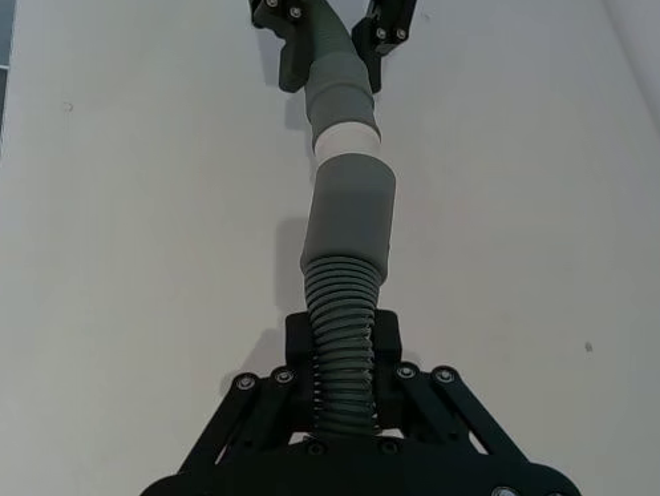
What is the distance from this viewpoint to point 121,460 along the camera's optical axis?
0.216m

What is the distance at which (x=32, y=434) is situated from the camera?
0.212m

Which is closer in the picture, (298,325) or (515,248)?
(298,325)

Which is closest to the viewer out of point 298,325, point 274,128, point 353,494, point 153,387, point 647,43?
point 353,494

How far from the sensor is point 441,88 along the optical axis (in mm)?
385

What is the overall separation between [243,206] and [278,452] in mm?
189

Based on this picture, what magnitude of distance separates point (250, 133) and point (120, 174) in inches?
3.12

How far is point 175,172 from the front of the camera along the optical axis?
0.932 ft

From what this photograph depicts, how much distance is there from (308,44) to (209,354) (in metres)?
0.146

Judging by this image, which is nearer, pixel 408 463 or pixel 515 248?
pixel 408 463

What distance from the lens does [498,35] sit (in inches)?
16.83

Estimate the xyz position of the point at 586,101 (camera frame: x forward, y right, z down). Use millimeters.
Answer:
(428, 208, -119)

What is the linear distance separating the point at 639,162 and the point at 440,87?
172 mm

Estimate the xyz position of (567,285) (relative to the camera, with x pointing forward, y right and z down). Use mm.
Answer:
(338, 153, 24)

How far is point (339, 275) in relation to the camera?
0.548ft

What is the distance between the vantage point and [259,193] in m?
0.295

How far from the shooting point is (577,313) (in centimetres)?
32.9

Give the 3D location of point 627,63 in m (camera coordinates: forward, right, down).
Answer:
(0.465, 0.262, -0.163)

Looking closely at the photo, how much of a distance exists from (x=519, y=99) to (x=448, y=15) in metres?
0.089

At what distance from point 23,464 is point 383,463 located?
17.1 centimetres

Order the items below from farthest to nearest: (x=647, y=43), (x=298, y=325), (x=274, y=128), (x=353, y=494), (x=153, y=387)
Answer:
(x=647, y=43), (x=274, y=128), (x=153, y=387), (x=298, y=325), (x=353, y=494)

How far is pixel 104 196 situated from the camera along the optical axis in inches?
10.42

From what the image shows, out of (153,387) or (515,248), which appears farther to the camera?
(515,248)
